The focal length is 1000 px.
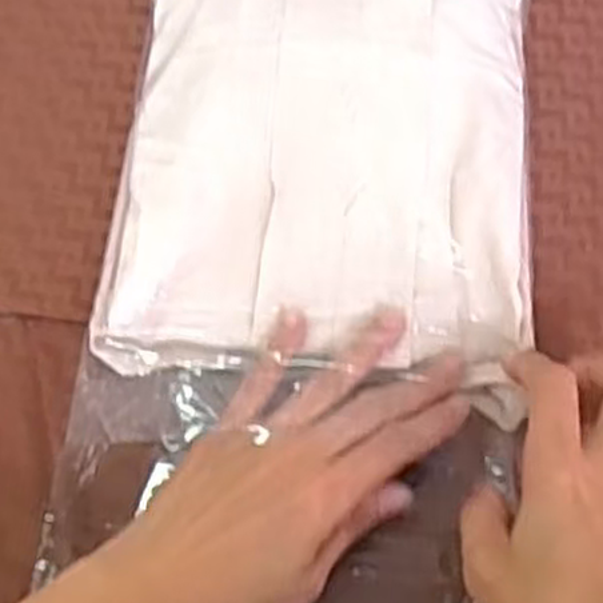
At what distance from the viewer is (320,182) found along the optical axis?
49.5 centimetres

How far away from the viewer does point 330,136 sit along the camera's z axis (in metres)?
0.502

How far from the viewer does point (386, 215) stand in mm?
491

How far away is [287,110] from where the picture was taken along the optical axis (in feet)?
1.660

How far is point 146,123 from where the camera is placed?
0.517 metres

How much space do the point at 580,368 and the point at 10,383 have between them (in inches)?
10.51

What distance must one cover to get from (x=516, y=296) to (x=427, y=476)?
9.5 cm

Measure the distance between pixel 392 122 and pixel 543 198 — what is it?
0.092 m

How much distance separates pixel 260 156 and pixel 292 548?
197mm

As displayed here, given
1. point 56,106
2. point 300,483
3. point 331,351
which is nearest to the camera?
point 300,483

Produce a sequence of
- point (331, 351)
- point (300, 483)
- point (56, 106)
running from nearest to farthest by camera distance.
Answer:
point (300, 483)
point (331, 351)
point (56, 106)

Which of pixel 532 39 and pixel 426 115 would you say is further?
pixel 532 39

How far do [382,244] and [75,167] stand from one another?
0.562 feet

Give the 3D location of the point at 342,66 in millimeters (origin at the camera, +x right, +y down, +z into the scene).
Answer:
(21, -122, 511)

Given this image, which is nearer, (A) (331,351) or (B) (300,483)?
(B) (300,483)

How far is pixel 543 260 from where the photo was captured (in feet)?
1.665

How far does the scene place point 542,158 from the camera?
0.534 m

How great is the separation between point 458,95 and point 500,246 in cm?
8.3

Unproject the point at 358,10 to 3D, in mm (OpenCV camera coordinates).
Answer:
(30, -155, 524)

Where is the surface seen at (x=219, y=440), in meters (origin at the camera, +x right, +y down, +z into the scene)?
(-0.036, 0.061, 0.439)

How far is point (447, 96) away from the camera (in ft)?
1.662

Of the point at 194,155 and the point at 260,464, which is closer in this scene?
the point at 260,464

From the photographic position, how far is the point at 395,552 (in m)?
0.453
